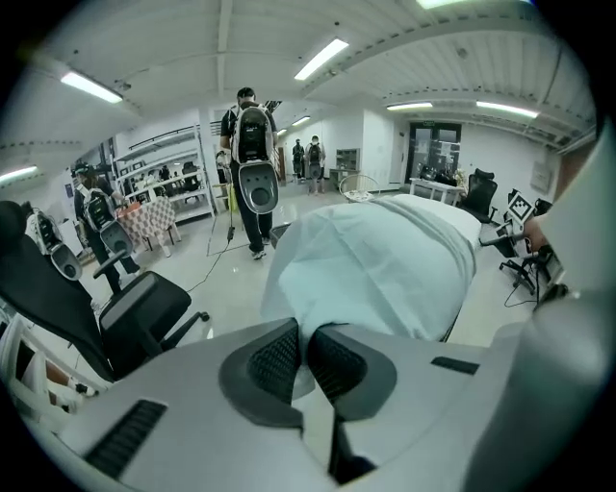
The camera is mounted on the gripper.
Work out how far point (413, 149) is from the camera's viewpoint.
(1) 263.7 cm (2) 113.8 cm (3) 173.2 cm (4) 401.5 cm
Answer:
4
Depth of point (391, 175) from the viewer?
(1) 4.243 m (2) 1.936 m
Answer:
1
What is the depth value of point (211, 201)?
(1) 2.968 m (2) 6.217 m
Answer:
1
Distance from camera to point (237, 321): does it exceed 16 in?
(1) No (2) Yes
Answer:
2
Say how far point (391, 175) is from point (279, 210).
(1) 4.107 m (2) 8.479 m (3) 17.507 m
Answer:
1
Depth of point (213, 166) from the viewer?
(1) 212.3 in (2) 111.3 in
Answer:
2
